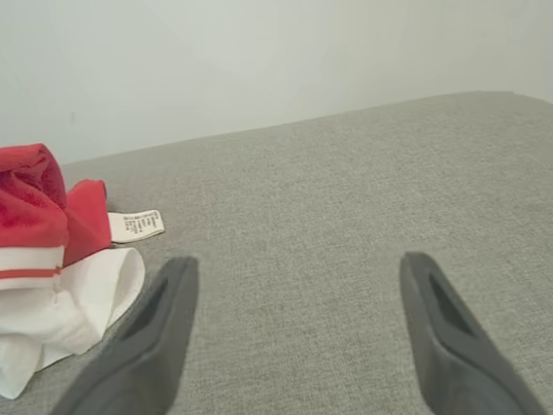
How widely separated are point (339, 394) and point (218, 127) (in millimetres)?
481

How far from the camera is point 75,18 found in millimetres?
571

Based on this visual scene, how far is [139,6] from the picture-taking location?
1.879 ft

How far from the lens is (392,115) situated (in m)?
0.451

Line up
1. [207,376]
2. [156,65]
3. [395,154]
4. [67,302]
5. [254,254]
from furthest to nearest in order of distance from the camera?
[156,65]
[395,154]
[254,254]
[67,302]
[207,376]

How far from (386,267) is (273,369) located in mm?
84

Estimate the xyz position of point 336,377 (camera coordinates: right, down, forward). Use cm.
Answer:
(2.5, 7.1, 20.4)

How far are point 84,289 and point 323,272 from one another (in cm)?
11.9

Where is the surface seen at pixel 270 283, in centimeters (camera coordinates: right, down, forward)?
(-0.3, 3.9, 25.8)

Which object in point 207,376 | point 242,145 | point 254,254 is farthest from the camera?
point 242,145

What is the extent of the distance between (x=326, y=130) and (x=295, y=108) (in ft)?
0.659

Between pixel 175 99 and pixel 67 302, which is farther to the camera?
pixel 175 99

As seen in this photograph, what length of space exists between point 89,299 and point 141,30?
414mm

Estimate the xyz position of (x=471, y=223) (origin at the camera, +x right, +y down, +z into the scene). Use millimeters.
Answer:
(113, 9, 282)

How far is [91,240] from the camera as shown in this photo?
0.284m

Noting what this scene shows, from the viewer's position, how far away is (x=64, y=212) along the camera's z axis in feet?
0.871

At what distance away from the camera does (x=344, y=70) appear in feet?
2.031

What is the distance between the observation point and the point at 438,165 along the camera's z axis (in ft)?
1.141

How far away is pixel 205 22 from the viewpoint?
0.584m

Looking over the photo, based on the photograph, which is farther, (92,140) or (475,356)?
(92,140)

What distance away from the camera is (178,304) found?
9.7 centimetres

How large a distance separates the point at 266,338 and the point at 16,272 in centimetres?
10.9
